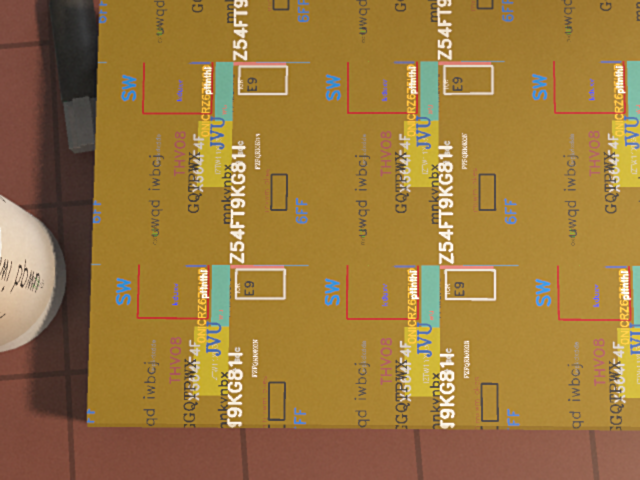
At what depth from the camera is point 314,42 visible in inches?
14.58

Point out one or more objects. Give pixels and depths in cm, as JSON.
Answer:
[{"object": "plug", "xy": [77, 68], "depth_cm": 39.4}]

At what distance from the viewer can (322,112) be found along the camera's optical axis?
1.206 feet

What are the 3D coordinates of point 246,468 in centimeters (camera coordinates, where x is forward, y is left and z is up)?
(38.9, 2.2, -6.8)

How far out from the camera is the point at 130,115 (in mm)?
369

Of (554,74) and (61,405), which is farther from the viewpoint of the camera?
(61,405)

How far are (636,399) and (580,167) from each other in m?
0.07

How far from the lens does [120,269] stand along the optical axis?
363 mm

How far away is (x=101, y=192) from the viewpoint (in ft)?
1.20

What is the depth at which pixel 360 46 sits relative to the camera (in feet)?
1.21

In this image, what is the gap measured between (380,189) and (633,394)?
8.9 centimetres

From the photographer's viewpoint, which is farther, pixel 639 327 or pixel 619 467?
pixel 619 467

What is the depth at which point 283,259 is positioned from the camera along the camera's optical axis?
14.26 inches

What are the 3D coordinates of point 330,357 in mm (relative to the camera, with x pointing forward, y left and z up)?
(358, -3, -32)

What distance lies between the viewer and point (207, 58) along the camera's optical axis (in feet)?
1.22

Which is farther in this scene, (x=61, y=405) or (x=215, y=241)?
(x=61, y=405)

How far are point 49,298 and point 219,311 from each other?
56mm

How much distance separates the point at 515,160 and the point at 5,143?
15.8cm
